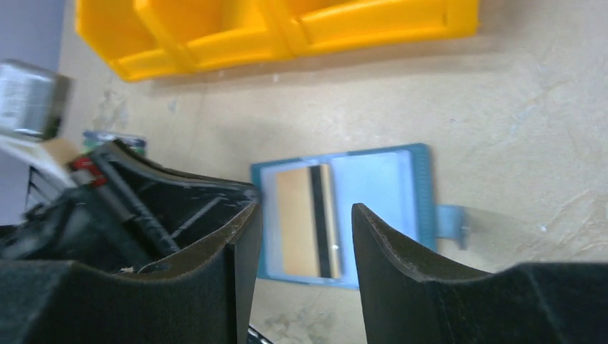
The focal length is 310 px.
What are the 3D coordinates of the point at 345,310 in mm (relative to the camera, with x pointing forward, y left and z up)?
(241, -28, -104)

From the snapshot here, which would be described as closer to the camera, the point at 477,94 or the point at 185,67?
the point at 477,94

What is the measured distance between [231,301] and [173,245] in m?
0.156

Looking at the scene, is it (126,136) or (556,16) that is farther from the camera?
(126,136)

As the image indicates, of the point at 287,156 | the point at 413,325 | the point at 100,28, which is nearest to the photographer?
the point at 413,325

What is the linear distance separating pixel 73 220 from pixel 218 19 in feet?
0.708

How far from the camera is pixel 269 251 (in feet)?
0.900

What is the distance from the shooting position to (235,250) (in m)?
0.093

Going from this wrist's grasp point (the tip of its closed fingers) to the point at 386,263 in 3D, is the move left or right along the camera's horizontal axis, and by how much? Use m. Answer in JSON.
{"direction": "right", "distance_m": 0.022}

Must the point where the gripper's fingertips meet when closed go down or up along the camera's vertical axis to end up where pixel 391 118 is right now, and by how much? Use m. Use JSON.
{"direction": "up", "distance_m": 0.057}

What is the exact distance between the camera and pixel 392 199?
21.7 centimetres

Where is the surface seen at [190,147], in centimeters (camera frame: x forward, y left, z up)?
(33.9, 13.1, 3.3)

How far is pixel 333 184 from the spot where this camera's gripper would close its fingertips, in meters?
0.097

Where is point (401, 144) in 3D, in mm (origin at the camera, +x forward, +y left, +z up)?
(216, -64, 23)

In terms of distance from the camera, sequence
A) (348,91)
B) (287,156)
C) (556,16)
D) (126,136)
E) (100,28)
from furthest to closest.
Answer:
(126,136) > (100,28) > (287,156) > (348,91) > (556,16)

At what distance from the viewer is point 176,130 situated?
35.3cm

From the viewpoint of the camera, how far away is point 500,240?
185 mm

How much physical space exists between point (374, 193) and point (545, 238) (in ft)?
0.338

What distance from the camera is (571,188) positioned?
167 millimetres

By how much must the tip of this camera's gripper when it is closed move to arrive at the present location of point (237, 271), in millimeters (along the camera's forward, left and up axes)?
(-53, 21, -14)

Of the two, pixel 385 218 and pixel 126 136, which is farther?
pixel 126 136

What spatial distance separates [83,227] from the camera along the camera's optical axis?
200 millimetres

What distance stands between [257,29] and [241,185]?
4.78 inches

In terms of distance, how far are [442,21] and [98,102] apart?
1.563 ft

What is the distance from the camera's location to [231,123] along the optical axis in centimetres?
30.4

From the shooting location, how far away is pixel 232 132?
11.98 inches

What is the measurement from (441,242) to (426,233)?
12mm
